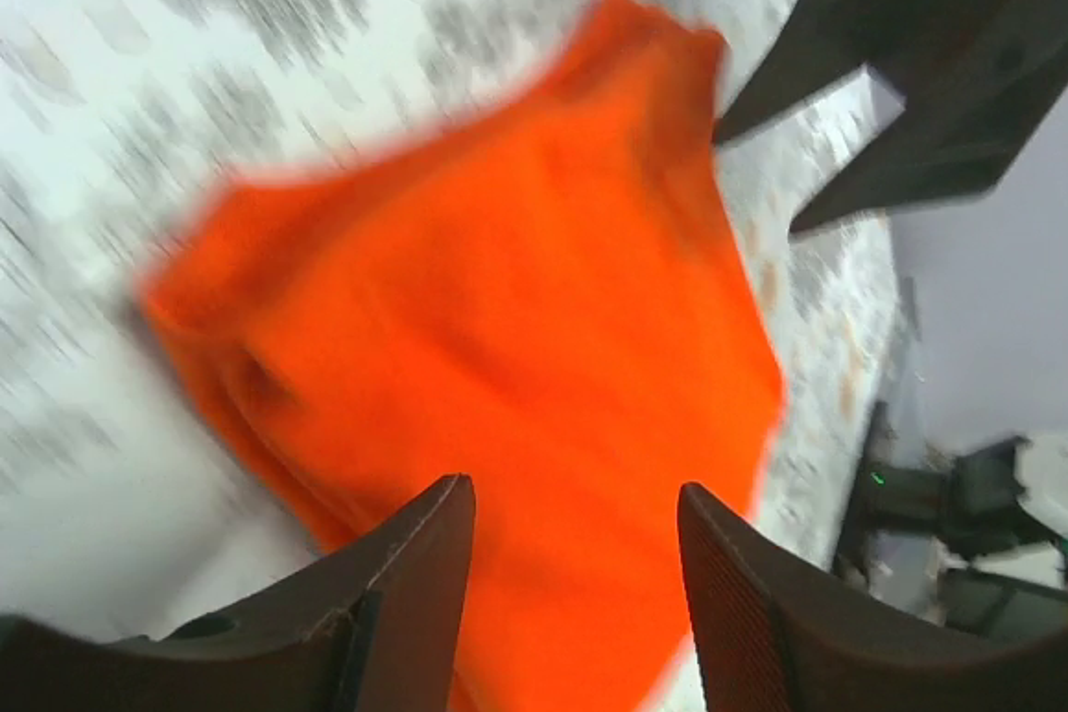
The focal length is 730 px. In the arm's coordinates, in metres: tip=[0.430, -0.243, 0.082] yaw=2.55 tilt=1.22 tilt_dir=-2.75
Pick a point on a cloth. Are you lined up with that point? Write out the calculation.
Cloth: pixel (510, 305)
Going straight down, the gripper lands at: (361, 477)
Gap right in the image ≈ 0.031 m
Gap up in the image ≈ 0.047 m
Image right, in the arm's axes = (cos(yaw), sin(yaw)) = (cos(2.55), sin(2.55)) = (-0.830, 0.558)
Image up, in the arm's axes = (-sin(yaw), cos(yaw)) = (-0.558, -0.830)
Move = gap right * image right + gap up * image up = 0.031 * (-0.830, 0.558) + 0.047 * (-0.558, -0.830) = (-0.052, -0.022) m
Target = tip + move = (0.430, -0.243) + (-0.052, -0.022) = (0.378, -0.265) m
Distance to move = sqrt((-0.052)^2 + (-0.022)^2) = 0.056 m
Lined up (within 0.02 m)? 0.056 >= 0.02, so no
